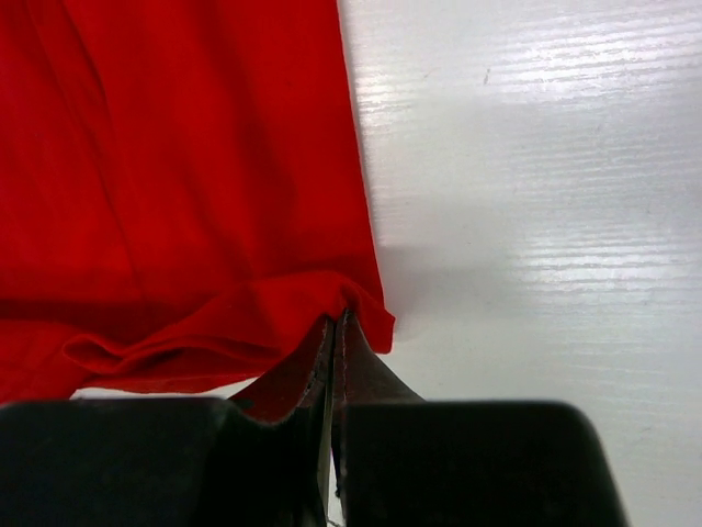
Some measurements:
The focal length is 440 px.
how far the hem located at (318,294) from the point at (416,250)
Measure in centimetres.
4.5 cm

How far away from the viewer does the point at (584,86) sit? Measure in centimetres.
14.7 cm

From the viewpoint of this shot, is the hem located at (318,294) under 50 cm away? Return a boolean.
True

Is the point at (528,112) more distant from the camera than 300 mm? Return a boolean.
False

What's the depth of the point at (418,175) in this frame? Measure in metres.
0.167 m

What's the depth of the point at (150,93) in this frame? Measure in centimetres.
17.3 cm

